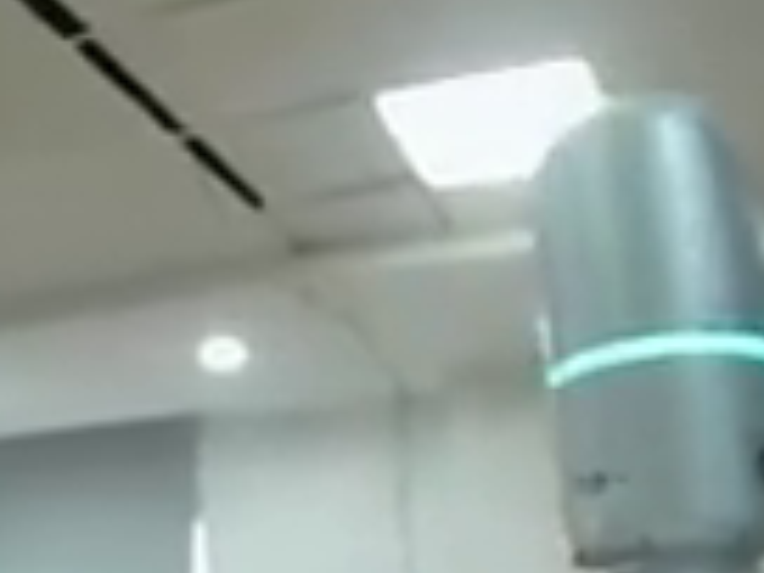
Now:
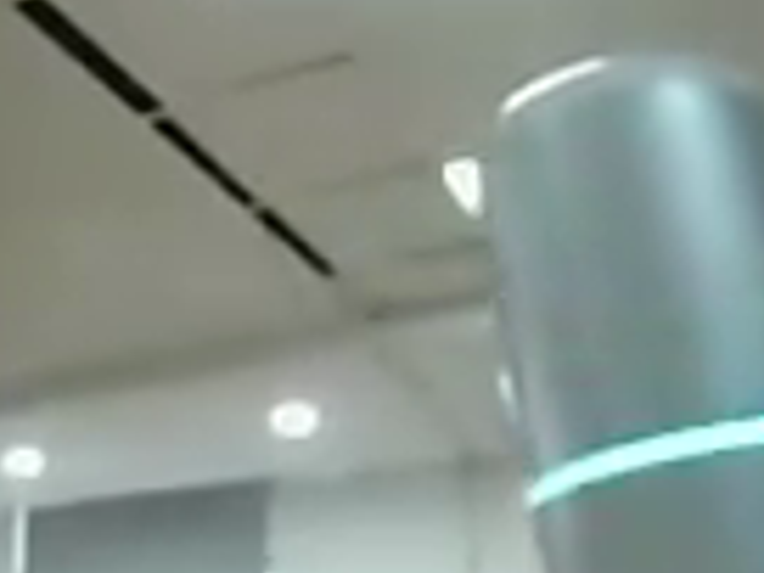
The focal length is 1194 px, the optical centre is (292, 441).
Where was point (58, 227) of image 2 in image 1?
out of view
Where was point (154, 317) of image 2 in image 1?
[81, 247]
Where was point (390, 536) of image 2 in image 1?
[321, 473]
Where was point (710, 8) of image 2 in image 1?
out of view
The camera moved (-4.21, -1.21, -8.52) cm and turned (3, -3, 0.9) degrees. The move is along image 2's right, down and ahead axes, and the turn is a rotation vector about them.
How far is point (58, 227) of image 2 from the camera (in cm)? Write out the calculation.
Match in image 1: out of view, so can't triangulate
Estimated depth ≈ 358.9 cm
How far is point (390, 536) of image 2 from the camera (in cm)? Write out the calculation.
Match in image 1: (321, 473)
Lens distortion: small
Without the rotation = (321, 473) rotated by (-3, 3, -0.9) degrees = (385, 535)
Disparity in x = 385 - 390 = -5 px, too small to triangulate
Estimated depth ≈ 530.8 cm
